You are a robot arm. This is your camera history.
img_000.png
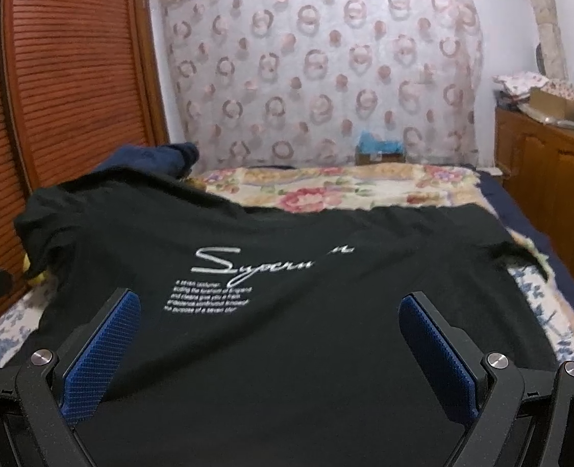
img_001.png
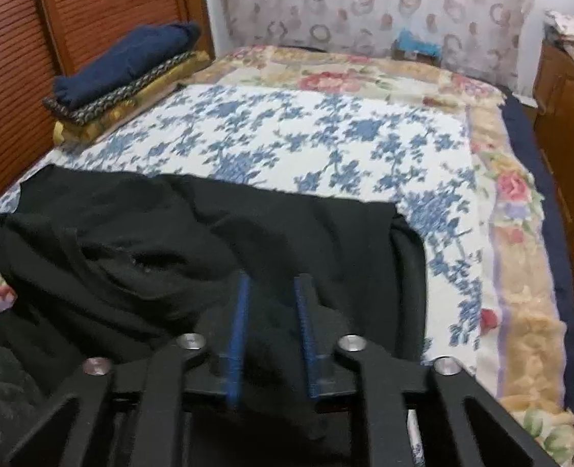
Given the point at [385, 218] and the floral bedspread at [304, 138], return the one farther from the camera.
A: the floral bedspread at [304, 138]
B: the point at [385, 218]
A
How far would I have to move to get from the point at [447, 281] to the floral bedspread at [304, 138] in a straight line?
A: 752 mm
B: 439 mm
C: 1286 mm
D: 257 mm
D
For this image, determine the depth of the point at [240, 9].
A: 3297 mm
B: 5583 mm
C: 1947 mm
C
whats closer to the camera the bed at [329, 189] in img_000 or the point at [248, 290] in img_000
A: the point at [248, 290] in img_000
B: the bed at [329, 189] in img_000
A
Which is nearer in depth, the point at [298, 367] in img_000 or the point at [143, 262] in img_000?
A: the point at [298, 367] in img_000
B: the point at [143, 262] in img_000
A
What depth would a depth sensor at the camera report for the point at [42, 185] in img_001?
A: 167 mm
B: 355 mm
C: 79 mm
B
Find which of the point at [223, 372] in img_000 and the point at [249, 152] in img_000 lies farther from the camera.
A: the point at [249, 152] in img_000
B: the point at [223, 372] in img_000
A
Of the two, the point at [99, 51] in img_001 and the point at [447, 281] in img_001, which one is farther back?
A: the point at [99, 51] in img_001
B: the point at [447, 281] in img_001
A
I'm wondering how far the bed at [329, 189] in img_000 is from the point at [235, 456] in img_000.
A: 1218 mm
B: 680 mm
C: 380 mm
A
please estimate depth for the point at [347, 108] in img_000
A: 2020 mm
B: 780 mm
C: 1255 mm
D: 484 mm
A
